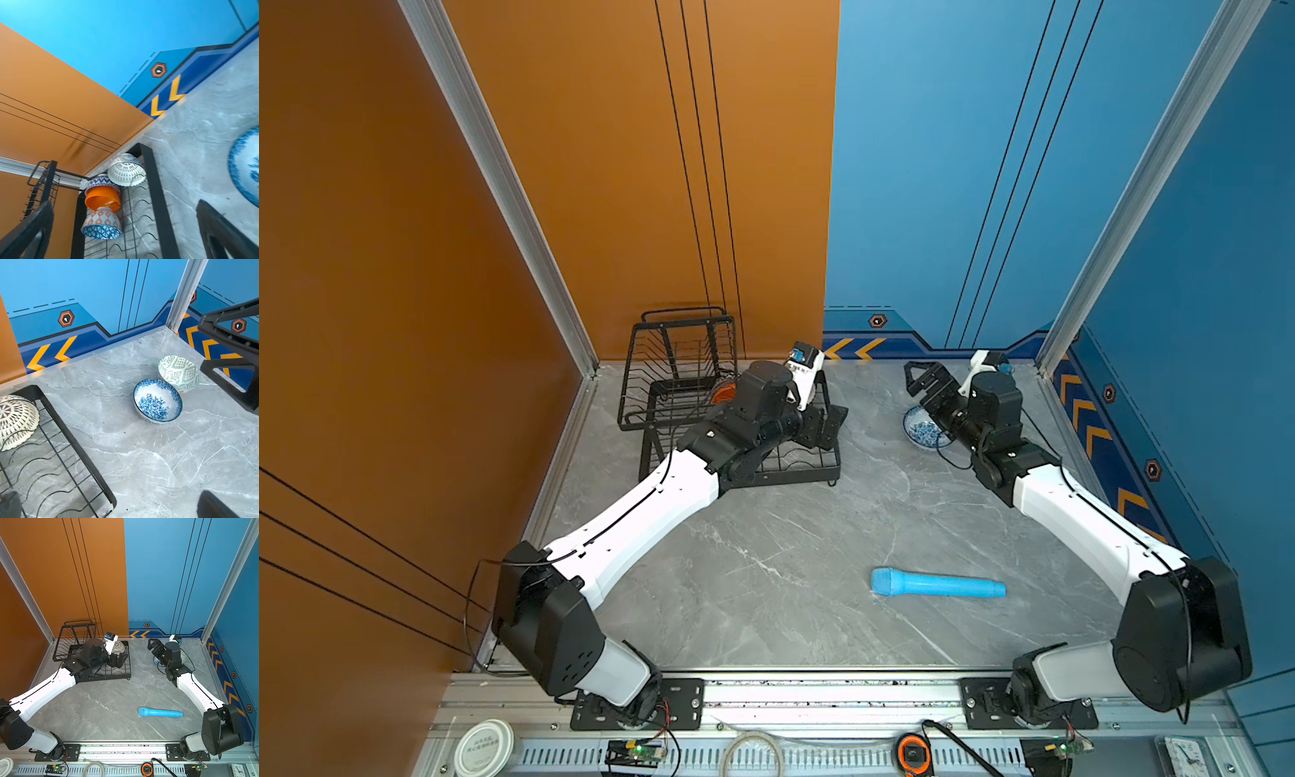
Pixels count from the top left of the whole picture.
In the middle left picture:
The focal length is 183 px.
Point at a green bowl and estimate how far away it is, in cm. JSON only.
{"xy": [180, 372], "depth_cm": 54.4}
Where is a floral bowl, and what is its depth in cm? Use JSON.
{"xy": [157, 401], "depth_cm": 48.2}
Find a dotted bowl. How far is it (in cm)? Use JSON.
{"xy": [5, 422], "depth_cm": 37.9}
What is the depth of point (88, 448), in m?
0.402
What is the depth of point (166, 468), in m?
0.397
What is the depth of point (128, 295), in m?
0.554
